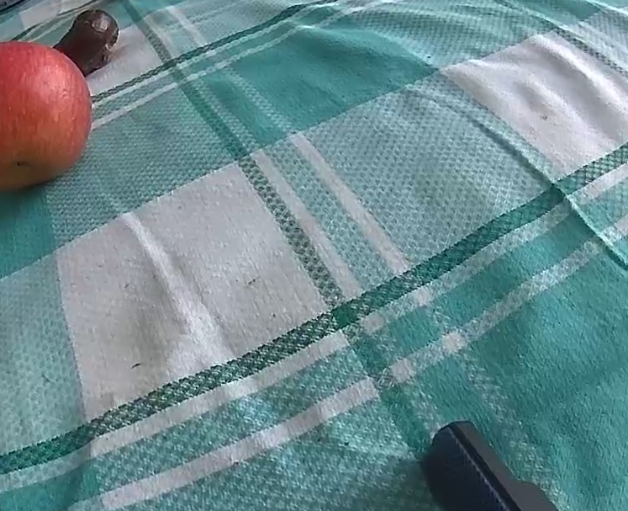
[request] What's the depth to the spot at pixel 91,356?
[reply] 14.3 cm
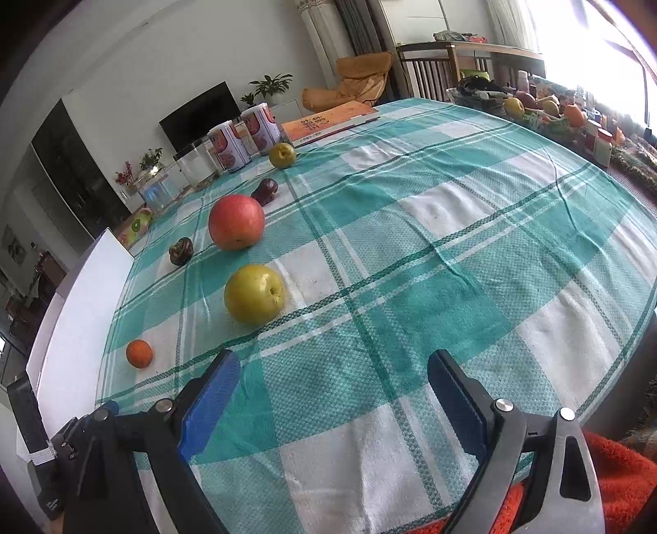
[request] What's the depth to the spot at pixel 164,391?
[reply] 18.6 cm
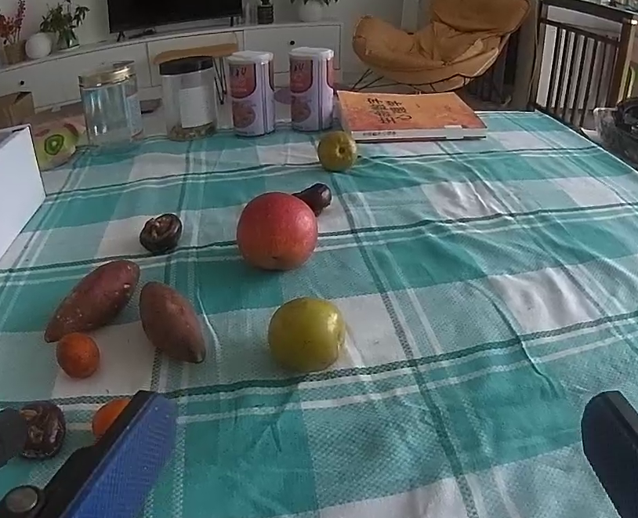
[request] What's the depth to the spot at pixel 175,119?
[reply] 68.1 cm
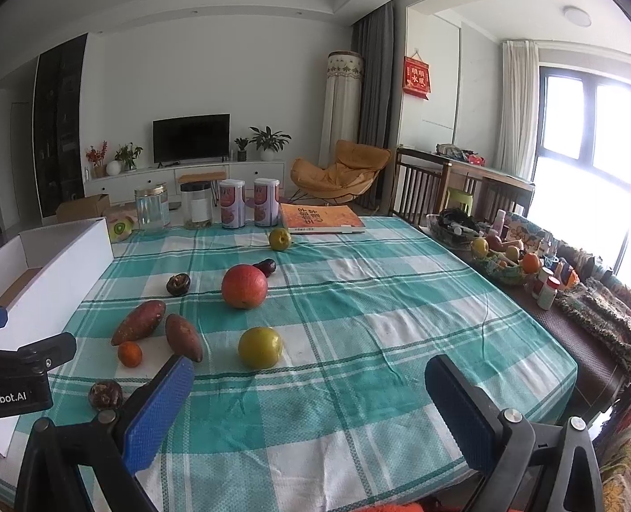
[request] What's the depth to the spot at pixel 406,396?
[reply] 26.6 cm
